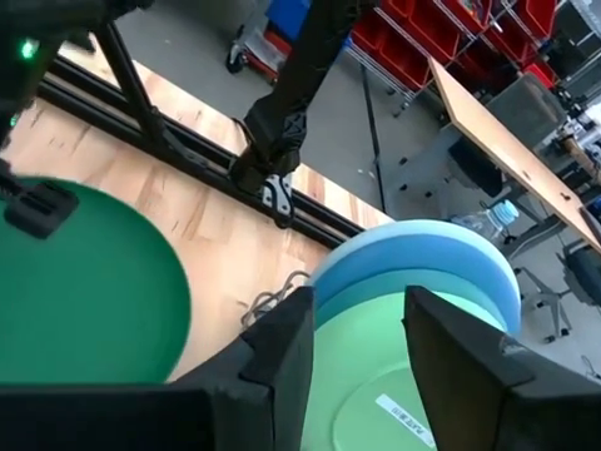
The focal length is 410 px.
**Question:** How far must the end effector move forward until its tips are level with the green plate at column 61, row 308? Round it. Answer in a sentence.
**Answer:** The approach-axis offset between the TCP and the green plate at column 61, row 308 is 24 cm.

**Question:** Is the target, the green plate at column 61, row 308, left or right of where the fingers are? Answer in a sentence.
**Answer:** To reach the green plate at column 61, row 308, the hand has to go left.

